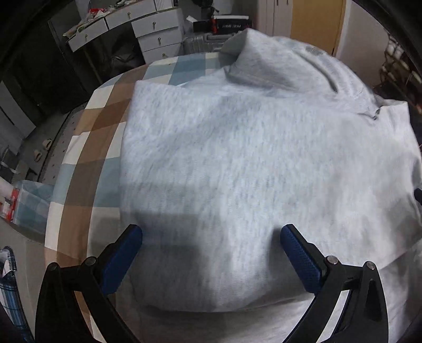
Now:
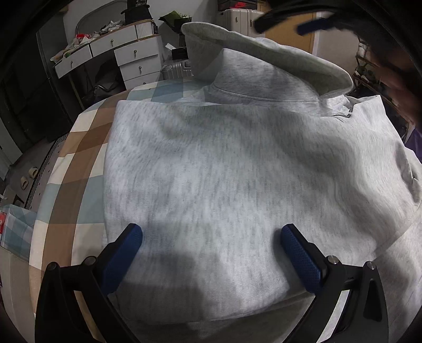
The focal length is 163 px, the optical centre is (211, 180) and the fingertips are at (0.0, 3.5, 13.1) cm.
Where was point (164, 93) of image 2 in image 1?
[185, 69]
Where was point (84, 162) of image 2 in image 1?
[99, 141]
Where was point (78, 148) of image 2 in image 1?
[94, 126]
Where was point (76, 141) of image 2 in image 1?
[91, 118]
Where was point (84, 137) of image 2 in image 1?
[99, 114]
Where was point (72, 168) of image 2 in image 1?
[87, 148]
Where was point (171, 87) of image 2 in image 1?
[191, 64]
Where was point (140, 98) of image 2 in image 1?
[159, 74]
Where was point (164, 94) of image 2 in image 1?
[185, 70]
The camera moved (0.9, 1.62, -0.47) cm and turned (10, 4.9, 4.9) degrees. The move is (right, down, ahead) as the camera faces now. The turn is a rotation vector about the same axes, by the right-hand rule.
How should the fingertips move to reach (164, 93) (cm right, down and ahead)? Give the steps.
Match in image 1: (185, 69)
Lens distortion: too large to triangulate
Depth ≈ 24.7 cm
Right of the camera ≈ -8.3 cm
Down from the camera ≈ -15.4 cm
From the fingertips = (right, down, depth) - fingertips = (-8.3, -15.4, 24.7) - (0.0, 3.5, 13.1) = (-8.3, -18.9, 11.6) cm
Between the fingers? no
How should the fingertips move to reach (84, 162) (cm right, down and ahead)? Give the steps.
Match in image 1: (99, 141)
Lens distortion: large, but it has little effect on this depth
Without the rotation = (99, 141) rotated by (-10, -4.9, -4.9) degrees = (78, 179)
Shift in y = 179 - 162 = 17 px
Pixels from centre = 179 - 180 = -1 px
Depth = (focal length × move down - pixels from centre × move ahead) / shift = (163 × 1.62 - (-1) × (-0.47)) / 17 = (264.06 - 0.47) / 17 = 263.59 / 17 = 15.5 cm
Right of the camera ≈ -15.9 cm
Down from the camera ≈ -2.3 cm
From the fingertips = (right, down, depth) - fingertips = (-15.9, -2.3, 15.5) - (0.0, 3.5, 13.1) = (-15.9, -5.8, 2.4) cm
Between the fingers? no
